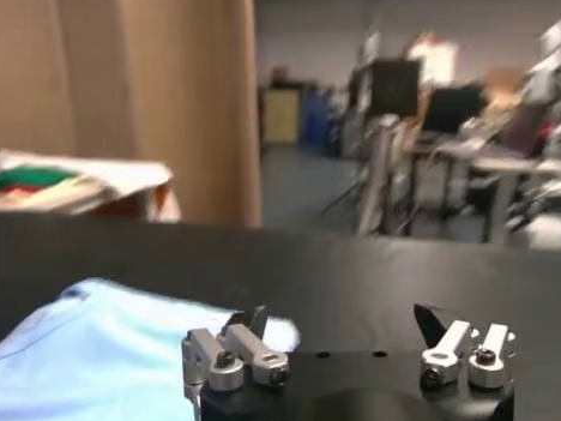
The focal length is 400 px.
What's the depth to the spot at pixel (x=67, y=91), in m? Tell me briefly.
About 2.23 m from the camera.
does the spot at pixel (x=306, y=62) exceed 4.3 m in distance from the camera
Write 1 for yes and 0 for no.
1
Find the depth of the spot at pixel (x=17, y=186). In m, please. Answer in a sentence.
The depth is 0.95 m.
So how far away from us is the spot at pixel (x=130, y=59) in this picture, in m? Answer in a sentence.
The depth is 1.88 m.
